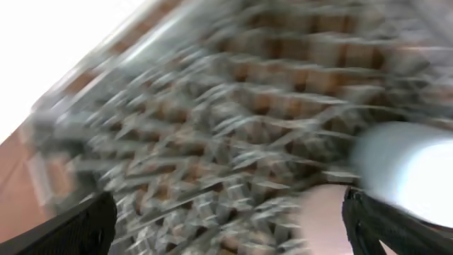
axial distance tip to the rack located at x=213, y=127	21.7 centimetres
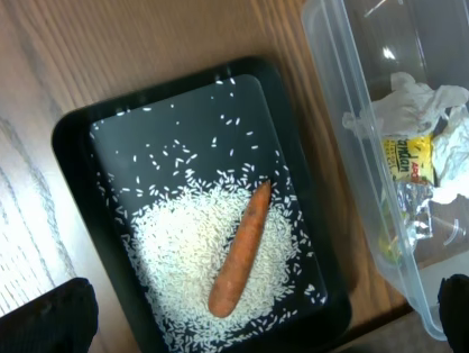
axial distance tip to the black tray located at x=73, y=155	20.8 centimetres
